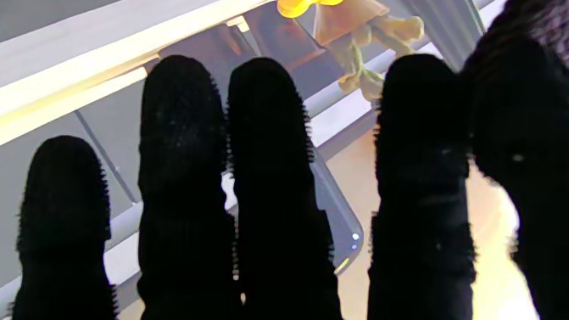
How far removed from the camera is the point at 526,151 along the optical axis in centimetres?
7.4

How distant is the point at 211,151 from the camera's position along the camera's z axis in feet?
0.332

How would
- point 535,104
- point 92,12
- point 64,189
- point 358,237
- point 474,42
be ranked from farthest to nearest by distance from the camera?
point 474,42, point 358,237, point 92,12, point 64,189, point 535,104

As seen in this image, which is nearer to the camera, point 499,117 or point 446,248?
point 499,117

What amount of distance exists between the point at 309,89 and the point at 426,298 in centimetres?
36.9

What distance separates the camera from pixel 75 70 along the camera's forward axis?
1.188 feet

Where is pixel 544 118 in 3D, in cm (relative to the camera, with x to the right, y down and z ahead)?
(4.3, -0.7, 7.6)

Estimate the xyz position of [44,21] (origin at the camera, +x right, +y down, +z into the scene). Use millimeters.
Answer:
(-189, -109, 360)

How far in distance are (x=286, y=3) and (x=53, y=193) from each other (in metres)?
0.412

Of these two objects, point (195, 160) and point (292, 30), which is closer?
point (195, 160)

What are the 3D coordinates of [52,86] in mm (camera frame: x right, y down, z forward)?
(-178, -57, 352)

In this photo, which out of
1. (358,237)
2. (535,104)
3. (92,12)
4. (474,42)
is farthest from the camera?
(474,42)

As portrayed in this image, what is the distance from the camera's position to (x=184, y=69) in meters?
0.104

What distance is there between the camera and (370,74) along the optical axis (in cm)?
50.6

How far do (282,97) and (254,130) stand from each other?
1.0cm

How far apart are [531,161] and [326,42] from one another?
43.0cm

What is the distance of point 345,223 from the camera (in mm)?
448

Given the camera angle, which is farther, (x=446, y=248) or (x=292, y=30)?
(x=292, y=30)

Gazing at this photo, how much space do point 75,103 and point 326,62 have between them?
24.7 centimetres

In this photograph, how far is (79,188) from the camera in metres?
0.101

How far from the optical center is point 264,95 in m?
0.105

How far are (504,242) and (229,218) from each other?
54.6 cm

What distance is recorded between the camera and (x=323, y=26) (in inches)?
19.20
